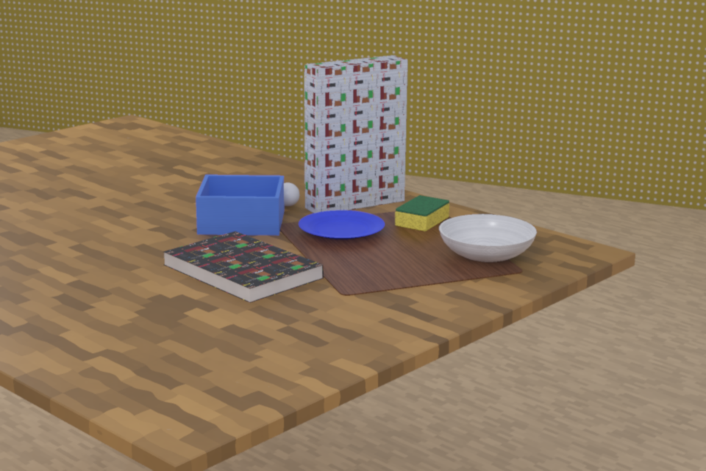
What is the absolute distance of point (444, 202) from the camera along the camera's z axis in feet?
8.512

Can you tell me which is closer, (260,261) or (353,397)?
(353,397)

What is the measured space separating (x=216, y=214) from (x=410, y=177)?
3.309 meters

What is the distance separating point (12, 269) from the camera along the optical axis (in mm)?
2322

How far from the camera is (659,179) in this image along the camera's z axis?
5377 millimetres

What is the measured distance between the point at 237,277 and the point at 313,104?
49.9 centimetres

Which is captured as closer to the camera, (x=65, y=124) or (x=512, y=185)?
(x=512, y=185)

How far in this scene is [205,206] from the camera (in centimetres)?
249.5

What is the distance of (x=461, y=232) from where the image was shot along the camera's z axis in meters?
2.458

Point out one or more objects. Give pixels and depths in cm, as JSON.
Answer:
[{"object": "book", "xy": [243, 266], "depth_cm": 227.4}, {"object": "ball", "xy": [290, 194], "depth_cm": 265.9}]

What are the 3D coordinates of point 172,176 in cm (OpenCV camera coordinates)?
(-40.8, -13.4, 288.8)

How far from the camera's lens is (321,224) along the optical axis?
8.379 feet

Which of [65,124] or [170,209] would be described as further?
[65,124]

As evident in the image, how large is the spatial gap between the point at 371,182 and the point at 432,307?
56.6 cm

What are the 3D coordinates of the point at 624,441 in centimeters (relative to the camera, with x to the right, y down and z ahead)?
(73.2, 55.4, 344.0)

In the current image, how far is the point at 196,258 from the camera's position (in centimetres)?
230.8

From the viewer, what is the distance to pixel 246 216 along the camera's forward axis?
8.203ft

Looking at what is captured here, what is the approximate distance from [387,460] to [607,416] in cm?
67.2
